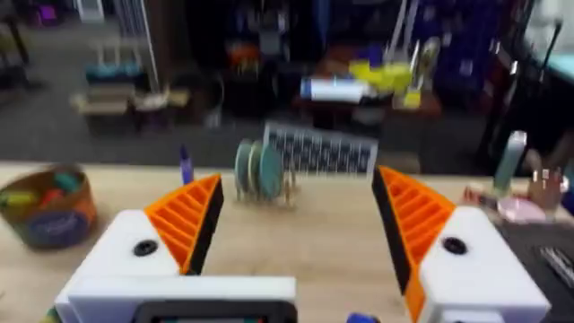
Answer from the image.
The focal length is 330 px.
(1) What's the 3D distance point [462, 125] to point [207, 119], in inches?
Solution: 101.5 inches.
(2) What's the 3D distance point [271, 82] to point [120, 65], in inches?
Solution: 66.9 inches.
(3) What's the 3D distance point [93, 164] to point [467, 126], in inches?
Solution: 136.0 inches.
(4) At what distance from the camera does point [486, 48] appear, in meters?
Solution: 3.462 meters.
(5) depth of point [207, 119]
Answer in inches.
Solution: 135.8 inches.
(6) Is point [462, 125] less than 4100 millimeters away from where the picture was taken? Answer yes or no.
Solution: Yes.
